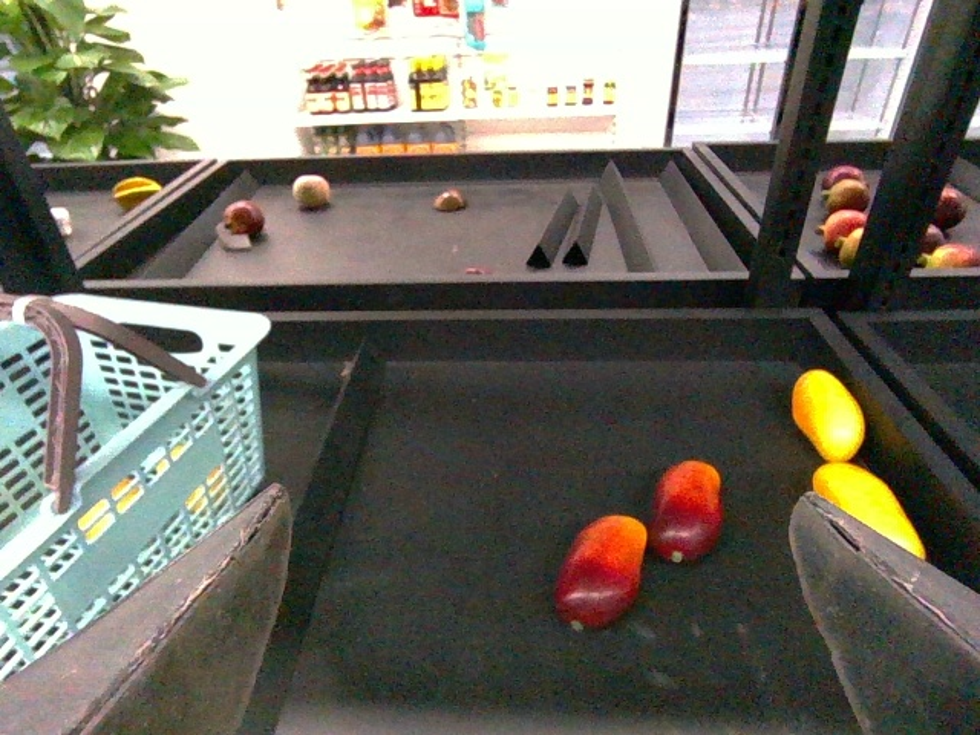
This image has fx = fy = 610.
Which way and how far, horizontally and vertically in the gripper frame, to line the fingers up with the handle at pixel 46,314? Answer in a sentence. Move the gripper 10.4 in to the left and 2.9 in down.
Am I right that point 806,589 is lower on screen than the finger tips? Yes.
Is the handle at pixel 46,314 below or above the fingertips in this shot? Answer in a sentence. The handle at pixel 46,314 appears above the fingertips in the shot.
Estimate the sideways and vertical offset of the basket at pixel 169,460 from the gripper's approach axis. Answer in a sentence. It's 10.0 in to the left and 8.5 in down in the gripper's frame.
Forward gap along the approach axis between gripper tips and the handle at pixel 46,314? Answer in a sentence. The remaining forward travel before the fingers are even with the handle at pixel 46,314 is 9.5 in.
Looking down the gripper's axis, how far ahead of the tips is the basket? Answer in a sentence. To be level with the basket, the gripper must still advance 11.4 in.
